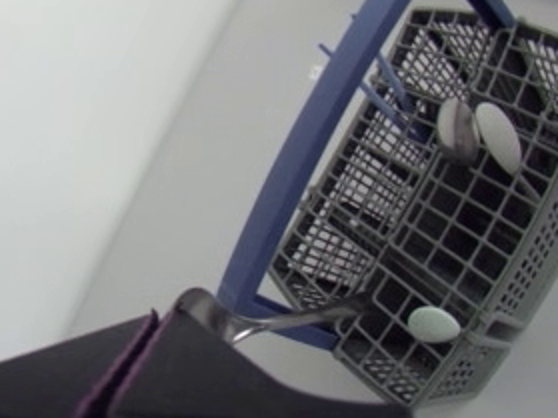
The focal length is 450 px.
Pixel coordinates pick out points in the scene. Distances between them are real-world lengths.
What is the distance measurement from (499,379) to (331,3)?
469 mm

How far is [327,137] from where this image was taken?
0.18 metres

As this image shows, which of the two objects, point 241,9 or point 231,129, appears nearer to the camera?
point 231,129

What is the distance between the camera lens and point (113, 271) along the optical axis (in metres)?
0.72

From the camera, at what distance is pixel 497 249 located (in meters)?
0.21

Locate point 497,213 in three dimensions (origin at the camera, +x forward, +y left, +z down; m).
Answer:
(0.215, -0.113, 0.002)

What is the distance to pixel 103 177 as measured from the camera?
2.344 feet

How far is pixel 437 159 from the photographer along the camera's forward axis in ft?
0.80

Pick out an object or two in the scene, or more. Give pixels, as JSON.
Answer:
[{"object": "metal handle", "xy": [297, 317]}]

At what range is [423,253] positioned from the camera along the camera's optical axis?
0.787 feet

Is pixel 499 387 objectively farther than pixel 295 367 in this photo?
No

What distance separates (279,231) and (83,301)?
27.75 inches

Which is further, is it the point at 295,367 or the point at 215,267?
the point at 215,267

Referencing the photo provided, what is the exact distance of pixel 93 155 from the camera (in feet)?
2.26

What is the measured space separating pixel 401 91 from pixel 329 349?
16.1cm

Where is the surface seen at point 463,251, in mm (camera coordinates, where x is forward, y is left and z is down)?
(227, -99, 22)

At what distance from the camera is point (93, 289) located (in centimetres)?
75.5

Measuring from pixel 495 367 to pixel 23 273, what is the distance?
728mm
